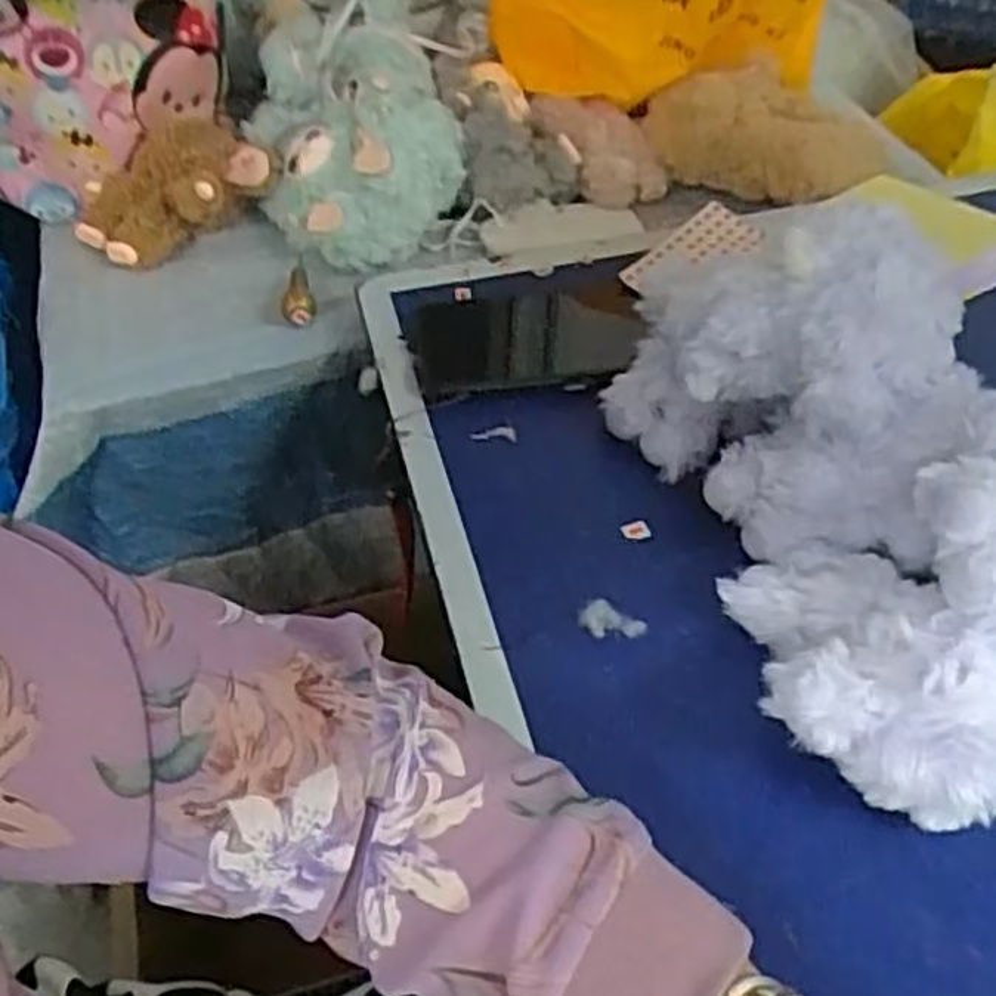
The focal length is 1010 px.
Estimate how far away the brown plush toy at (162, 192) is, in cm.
67.8
